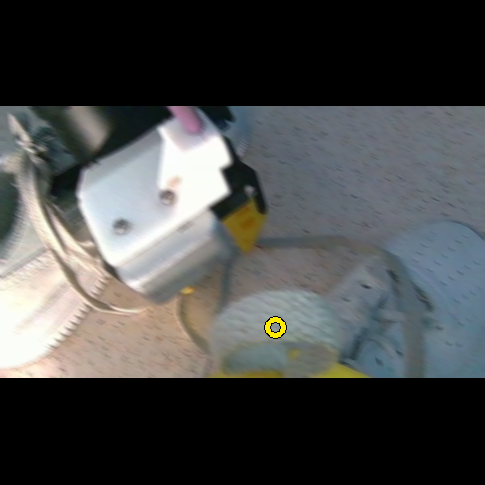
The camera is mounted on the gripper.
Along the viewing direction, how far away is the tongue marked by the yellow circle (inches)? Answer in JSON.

{"result_in": 2.6}

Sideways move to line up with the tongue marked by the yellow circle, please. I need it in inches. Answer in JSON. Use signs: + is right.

{"right_in": -0.1}

